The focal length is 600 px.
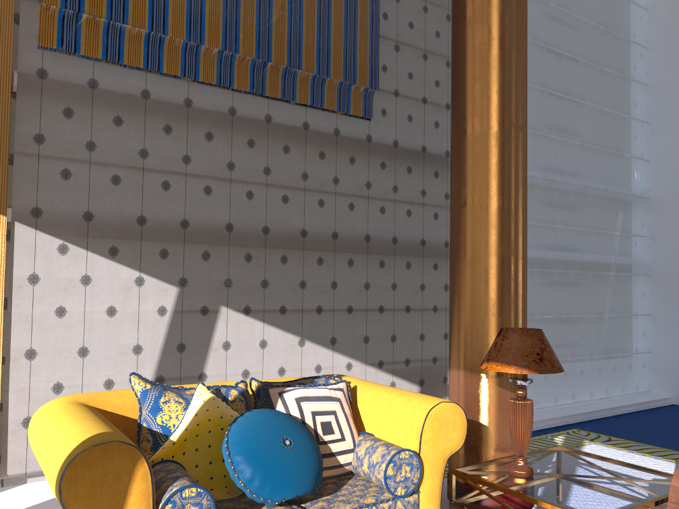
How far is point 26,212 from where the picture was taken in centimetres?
384

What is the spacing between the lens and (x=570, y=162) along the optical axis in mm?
6806

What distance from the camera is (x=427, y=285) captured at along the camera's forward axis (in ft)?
18.8

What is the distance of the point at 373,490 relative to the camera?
275 centimetres

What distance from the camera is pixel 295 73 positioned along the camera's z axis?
490 centimetres

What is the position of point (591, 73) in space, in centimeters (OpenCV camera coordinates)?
(300, -216, 710)

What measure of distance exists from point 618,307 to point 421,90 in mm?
3743

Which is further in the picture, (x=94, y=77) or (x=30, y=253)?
(x=94, y=77)

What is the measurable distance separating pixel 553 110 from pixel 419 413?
492 cm

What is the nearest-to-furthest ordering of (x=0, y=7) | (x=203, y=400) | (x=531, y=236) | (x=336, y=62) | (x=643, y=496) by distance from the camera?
(x=203, y=400) → (x=0, y=7) → (x=336, y=62) → (x=531, y=236) → (x=643, y=496)

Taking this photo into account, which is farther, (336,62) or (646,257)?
(646,257)

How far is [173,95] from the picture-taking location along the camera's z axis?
4407 millimetres

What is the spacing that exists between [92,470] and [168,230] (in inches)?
99.9

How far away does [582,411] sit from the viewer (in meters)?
6.35

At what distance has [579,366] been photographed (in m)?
6.75

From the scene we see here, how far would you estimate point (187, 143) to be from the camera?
175 inches

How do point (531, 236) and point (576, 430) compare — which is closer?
point (576, 430)

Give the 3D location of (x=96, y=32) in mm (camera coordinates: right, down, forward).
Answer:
(-1625, -1489, 4062)

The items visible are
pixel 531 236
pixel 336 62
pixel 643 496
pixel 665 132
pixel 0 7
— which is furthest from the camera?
pixel 643 496

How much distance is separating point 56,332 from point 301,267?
1.89m

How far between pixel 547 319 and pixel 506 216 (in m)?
3.16

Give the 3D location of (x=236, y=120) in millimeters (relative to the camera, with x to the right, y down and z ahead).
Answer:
(-801, -1042, 4678)

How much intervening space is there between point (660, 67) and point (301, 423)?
735 cm
